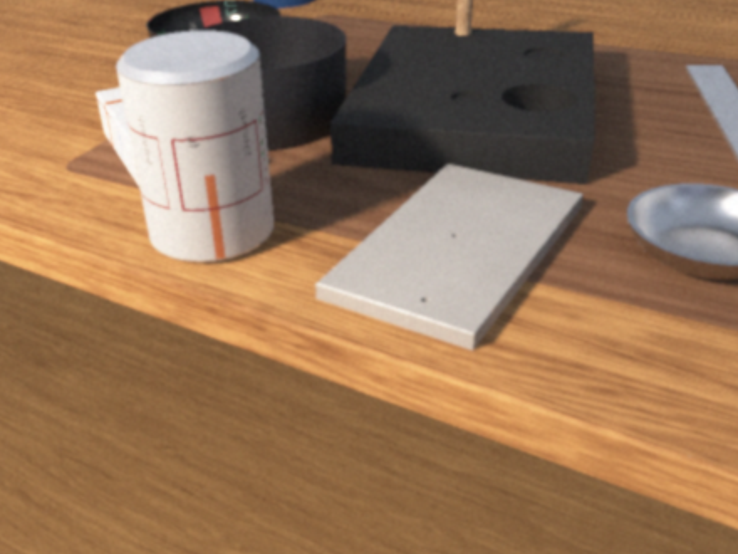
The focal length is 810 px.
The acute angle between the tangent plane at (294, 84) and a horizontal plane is 89 deg.
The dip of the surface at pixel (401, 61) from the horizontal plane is 0 deg.
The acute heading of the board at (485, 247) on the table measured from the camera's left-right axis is 60 deg.
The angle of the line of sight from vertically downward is 57 deg.
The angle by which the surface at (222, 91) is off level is 90 deg.
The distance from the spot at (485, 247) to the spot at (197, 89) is 17.4 cm.
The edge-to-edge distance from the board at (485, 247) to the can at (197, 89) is 5.4 cm.
